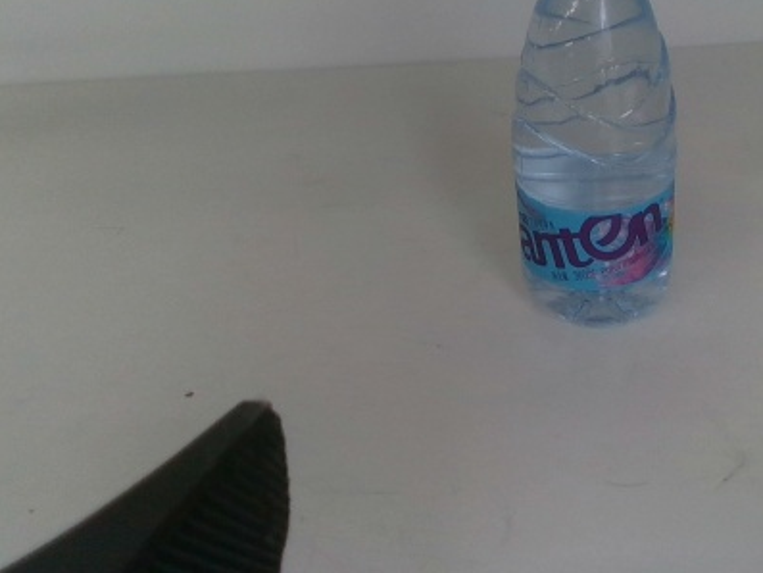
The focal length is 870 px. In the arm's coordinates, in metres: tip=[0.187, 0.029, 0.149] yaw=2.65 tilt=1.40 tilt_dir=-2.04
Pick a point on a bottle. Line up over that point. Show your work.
Bottle: at (596, 99)
Spot straight below the gripper: below the picture
Gap right in the picture: about 0.028 m
Gap up in the picture: about 0.202 m
Picture right, in the arm's axes = (cos(yaw), sin(yaw)) = (cos(2.65), sin(2.65)) = (-0.882, 0.472)
Picture up, in the arm's axes = (-sin(yaw), cos(yaw)) = (-0.472, -0.882)
Move = gap right * picture right + gap up * picture up = 0.028 * (-0.882, 0.472) + 0.202 * (-0.472, -0.882) = (-0.120, -0.165) m
Goal = tip + move = (0.187, 0.029) + (-0.120, -0.165) = (0.067, -0.136) m
Distance to move = sqrt((-0.120)^2 + (-0.165)^2) = 0.204 m
Lined up to begin with (within 0.02 m)? 0.204 >= 0.02, so no
